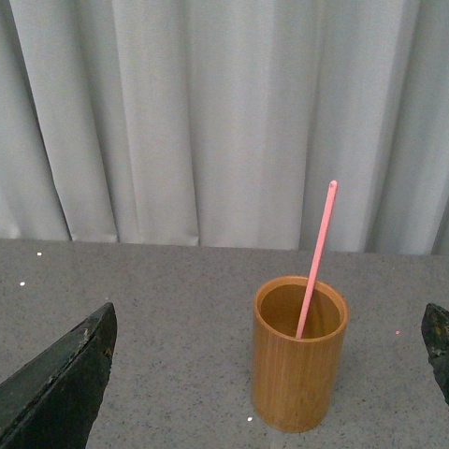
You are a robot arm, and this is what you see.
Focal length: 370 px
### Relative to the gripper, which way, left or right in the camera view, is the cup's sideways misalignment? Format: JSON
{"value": "right"}

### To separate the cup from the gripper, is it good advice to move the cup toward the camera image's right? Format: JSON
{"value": "yes"}

